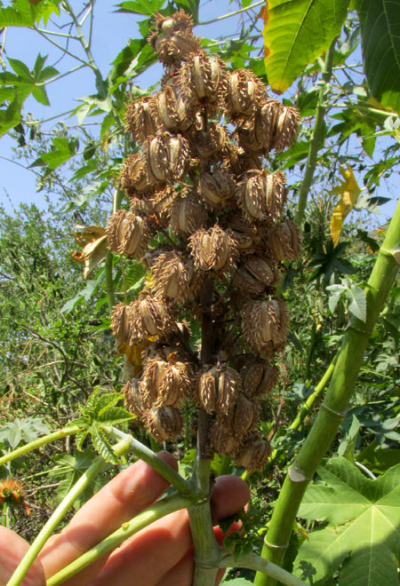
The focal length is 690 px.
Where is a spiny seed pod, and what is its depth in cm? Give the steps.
Location: (265, 326)
Edge pixels: (264, 299), (267, 358)
Apparent size = sqrt((267 - 264)^2 + (358 - 299)^2) = 59 px
Actual size ≈ 2.5 cm
Depth = focal length * actual size / apparent size = 690 * 2.5 / 59 = 29.2 cm
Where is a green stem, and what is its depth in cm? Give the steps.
Location: (316, 137)
Edge pixels: (298, 224), (335, 39)
Apparent size = sqrt((335 - 298)^2 + (224 - 39)^2) = 189 px
Actual size ≈ 11.7 cm
Depth = focal length * actual size / apparent size = 690 * 11.7 / 189 = 42.7 cm
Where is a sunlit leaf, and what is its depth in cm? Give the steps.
Location: (344, 201)
Edge pixels: (333, 244), (351, 168)
Apparent size = sqrt((351 - 333)^2 + (244 - 168)^2) = 78 px
Actual size ≈ 5.6 cm
Depth = focal length * actual size / apparent size = 690 * 5.6 / 78 = 49.5 cm
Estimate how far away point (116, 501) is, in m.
0.344
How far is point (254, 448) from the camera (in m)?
0.305
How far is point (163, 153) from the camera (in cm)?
29.8
